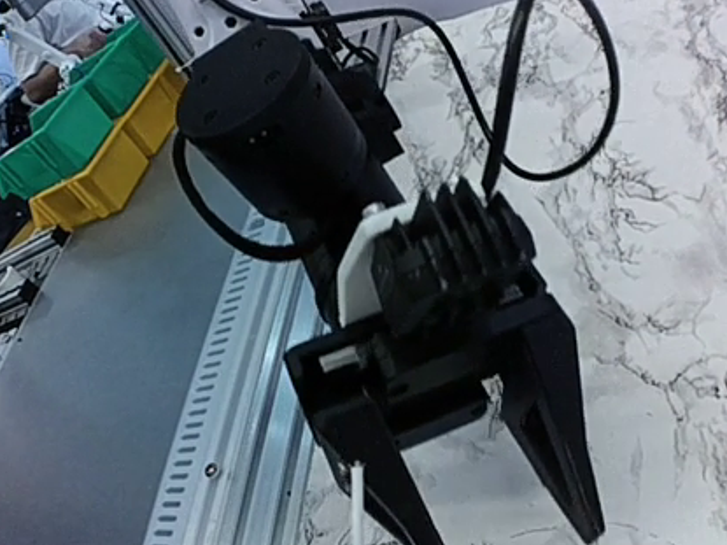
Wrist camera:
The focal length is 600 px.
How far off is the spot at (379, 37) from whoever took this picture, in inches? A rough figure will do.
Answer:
approx. 29 inches
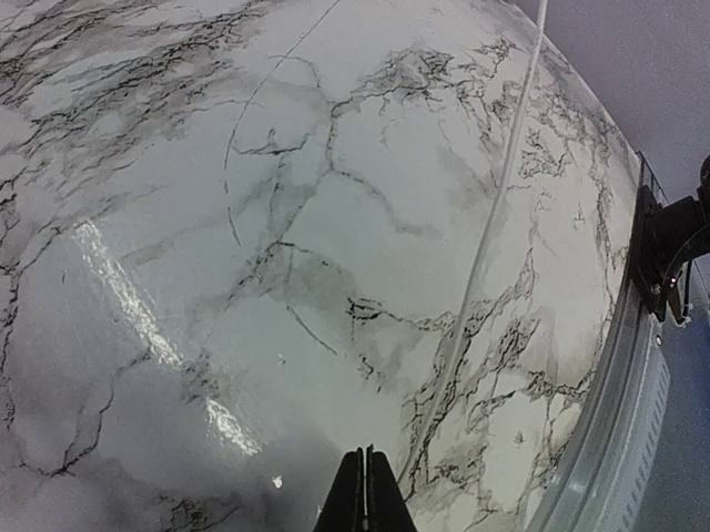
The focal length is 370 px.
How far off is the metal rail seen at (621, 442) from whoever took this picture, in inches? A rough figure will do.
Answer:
approx. 8 inches
